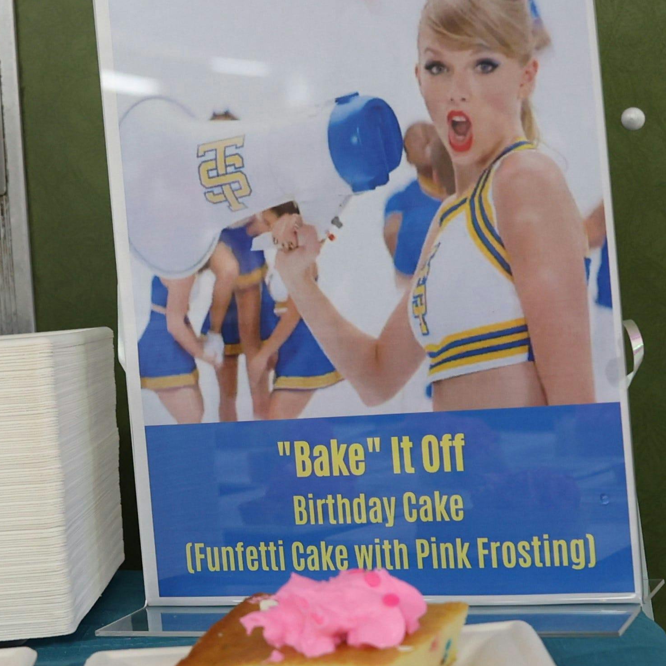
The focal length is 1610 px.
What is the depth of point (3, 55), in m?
0.89
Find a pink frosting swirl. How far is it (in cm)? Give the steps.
Position in the image: (338, 612)
Endpoints: (242, 621), (426, 603)
Apparent size = √((426 − 242)² + (621 − 603)²) = 185 px
Physical size ≈ 6.2 cm
Distance = focal length × physical size ÷ apparent size = 1610 × 6.2 ÷ 185 = 54.0 cm
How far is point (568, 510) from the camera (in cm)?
64.0
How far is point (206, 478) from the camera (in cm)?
67.7
